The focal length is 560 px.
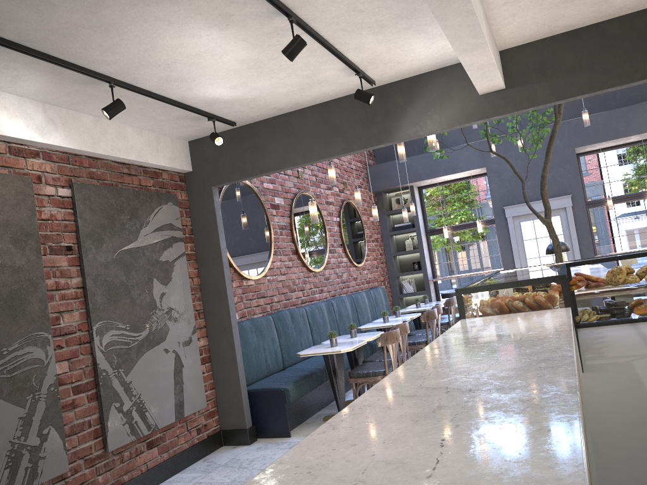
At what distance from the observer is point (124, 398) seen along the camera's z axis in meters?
4.33

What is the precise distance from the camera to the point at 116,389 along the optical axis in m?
4.27

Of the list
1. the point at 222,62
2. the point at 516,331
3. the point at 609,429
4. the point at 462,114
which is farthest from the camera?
the point at 462,114

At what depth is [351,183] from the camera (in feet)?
33.3

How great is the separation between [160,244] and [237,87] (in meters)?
1.60

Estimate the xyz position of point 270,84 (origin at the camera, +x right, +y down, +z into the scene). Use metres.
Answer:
(-0.41, -1.27, 4.34)

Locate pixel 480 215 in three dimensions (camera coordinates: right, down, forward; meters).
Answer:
(3.08, -0.63, 10.97)

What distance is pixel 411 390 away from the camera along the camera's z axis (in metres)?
1.36

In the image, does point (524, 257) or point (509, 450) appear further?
point (524, 257)

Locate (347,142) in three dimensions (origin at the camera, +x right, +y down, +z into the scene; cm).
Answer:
(21, -92, 490)

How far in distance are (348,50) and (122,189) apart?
2.20 m

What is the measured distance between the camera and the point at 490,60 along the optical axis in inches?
145

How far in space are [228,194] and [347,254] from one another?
11.4 ft

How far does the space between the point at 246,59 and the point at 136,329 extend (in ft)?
7.59

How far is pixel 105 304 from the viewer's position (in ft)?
14.1

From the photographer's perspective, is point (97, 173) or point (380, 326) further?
point (380, 326)

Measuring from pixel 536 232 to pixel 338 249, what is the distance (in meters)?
3.60

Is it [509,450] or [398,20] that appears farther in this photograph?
[398,20]

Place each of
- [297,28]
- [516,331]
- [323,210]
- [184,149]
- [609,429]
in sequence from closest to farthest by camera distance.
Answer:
[609,429] → [516,331] → [297,28] → [184,149] → [323,210]

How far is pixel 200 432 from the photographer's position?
17.0 feet

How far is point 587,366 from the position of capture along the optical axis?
2.64 meters

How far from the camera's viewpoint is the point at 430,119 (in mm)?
4607

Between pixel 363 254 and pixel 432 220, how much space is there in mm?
2087
